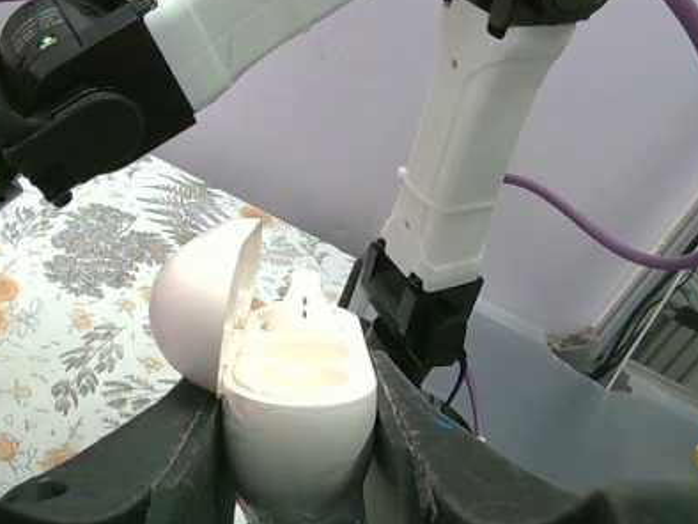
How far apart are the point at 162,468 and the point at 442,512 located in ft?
0.113

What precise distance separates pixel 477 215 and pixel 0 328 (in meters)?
0.341

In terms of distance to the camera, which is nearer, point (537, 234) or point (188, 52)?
point (188, 52)

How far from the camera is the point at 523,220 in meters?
0.816

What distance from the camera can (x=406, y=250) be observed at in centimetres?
49.6

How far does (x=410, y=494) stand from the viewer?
0.254 feet

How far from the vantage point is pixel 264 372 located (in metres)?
0.103

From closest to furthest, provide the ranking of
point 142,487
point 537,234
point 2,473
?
point 142,487 → point 2,473 → point 537,234

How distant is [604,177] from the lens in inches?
30.67

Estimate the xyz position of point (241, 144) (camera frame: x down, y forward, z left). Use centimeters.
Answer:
(-13.9, 82.3, 12.8)

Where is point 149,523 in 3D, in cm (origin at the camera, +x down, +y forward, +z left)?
(2.4, 6.1, 1.8)

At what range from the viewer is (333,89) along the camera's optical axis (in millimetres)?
784

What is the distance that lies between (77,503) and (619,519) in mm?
54

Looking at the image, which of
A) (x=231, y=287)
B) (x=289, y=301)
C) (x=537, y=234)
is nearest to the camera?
(x=231, y=287)

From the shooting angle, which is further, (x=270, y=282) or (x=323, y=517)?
(x=270, y=282)

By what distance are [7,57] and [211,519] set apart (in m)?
0.250

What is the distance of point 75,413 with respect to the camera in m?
0.441

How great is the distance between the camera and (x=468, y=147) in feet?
1.411

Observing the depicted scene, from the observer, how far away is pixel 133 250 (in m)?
0.625

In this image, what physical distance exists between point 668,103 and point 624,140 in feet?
0.179

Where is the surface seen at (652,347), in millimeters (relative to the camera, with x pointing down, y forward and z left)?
(112, 920, -393)

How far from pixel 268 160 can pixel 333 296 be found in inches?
8.25

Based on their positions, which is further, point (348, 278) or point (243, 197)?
point (243, 197)
